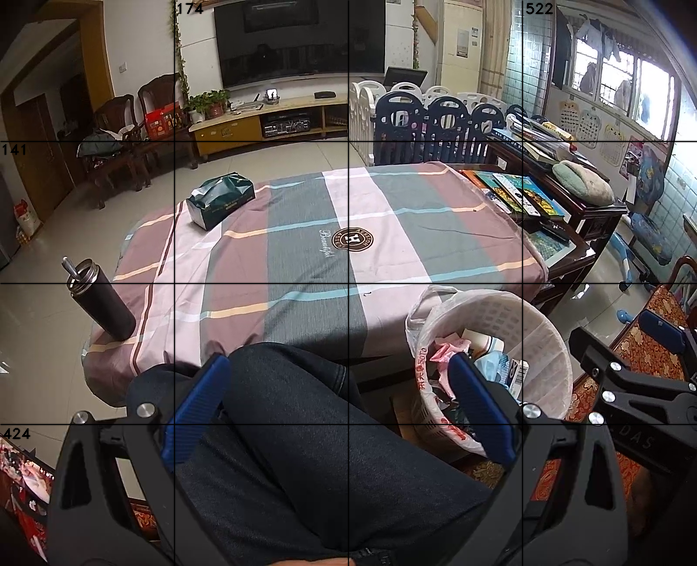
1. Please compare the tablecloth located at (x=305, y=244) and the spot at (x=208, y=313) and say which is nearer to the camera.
spot at (x=208, y=313)
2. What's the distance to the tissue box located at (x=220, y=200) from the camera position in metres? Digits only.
0.58
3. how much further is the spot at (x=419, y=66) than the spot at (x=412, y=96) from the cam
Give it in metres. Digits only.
0.82
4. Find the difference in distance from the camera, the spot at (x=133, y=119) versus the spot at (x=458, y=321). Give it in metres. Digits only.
1.40
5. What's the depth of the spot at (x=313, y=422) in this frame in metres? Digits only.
0.23
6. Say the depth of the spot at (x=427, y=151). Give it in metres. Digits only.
1.76
